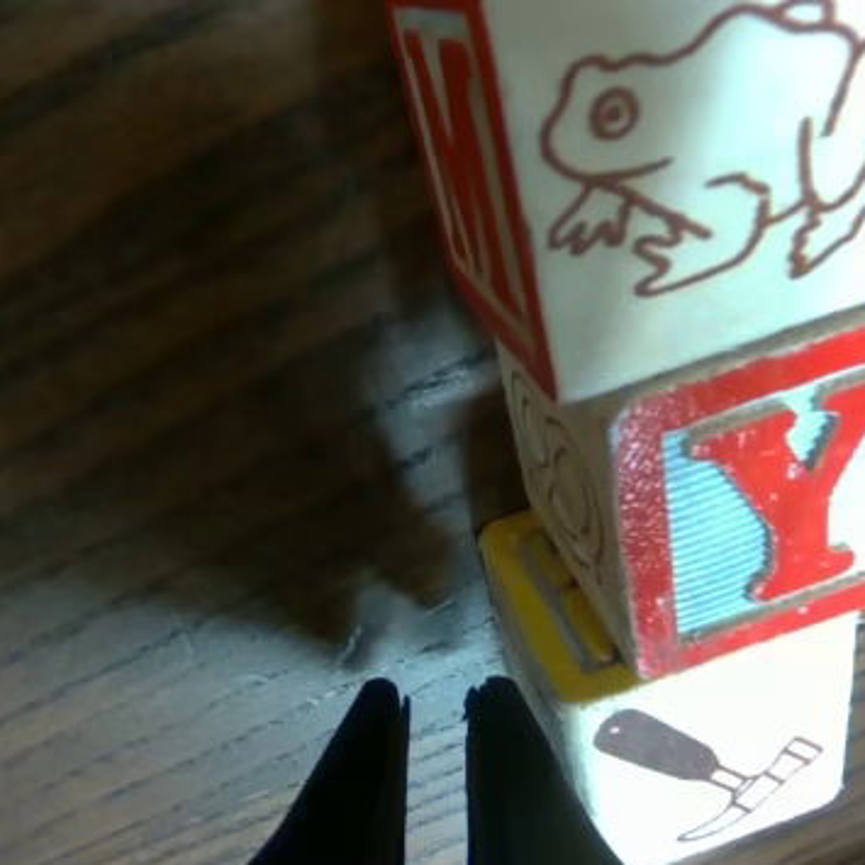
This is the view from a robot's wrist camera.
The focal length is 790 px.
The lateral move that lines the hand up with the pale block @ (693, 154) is 0.017 m to the right.
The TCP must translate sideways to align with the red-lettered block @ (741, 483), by 0.025 m to the right.
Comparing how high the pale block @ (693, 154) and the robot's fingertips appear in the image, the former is higher.
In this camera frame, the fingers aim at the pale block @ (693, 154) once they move up.
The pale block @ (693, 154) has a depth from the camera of 0.047 m.
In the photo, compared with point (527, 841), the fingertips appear higher.
